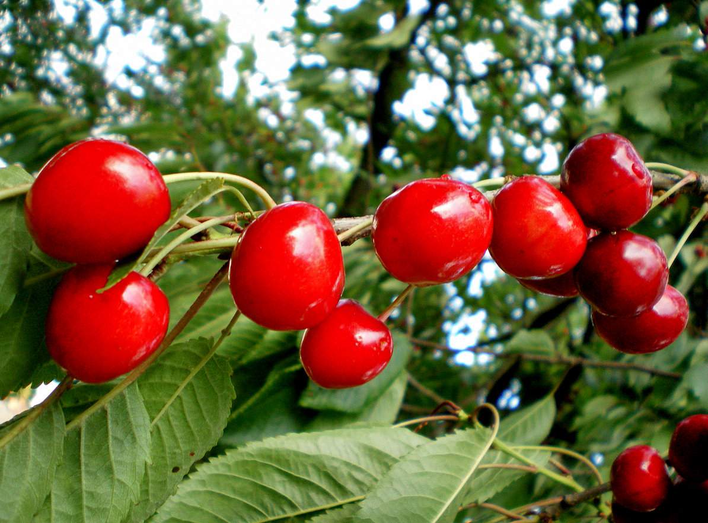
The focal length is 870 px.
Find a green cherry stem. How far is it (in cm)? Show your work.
Pixel: (227, 178)
Endpoints: (165, 174), (277, 204)
Size in the image = √((277 - 165)² + (204 - 174)²) = 116 px
Physical size ≈ 2.0 cm
Distance from the camera = focal length · physical size / size in the image = 870 · 2.0 / 116 = 15.0 cm
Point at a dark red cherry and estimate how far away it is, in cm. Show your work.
Pixel: (95, 203)
Endpoints: (26, 221), (163, 183)
Size in the image = √((163 - 26)² + (221 - 183)²) = 142 px
Physical size ≈ 2.2 cm
Distance from the camera = focal length · physical size / size in the image = 870 · 2.2 / 142 = 13.5 cm
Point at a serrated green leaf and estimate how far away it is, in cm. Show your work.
Pixel: (165, 229)
Endpoints: (98, 291), (222, 178)
Size in the image = √((222 - 98)² + (291 - 178)²) = 168 px
Physical size ≈ 2.6 cm
Distance from the camera = focal length · physical size / size in the image = 870 · 2.6 / 168 = 13.5 cm
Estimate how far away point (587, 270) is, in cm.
16.4
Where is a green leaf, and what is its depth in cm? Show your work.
Pixel: (289, 476)
Endpoints: (150, 521), (427, 440)
Size in the image = √((427 - 150)² + (521 - 440)²) = 289 px
Physical size ≈ 6.4 cm
Distance from the camera = focal length · physical size / size in the image = 870 · 6.4 / 289 = 19.3 cm
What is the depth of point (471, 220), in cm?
14.7
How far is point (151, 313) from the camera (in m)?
0.14
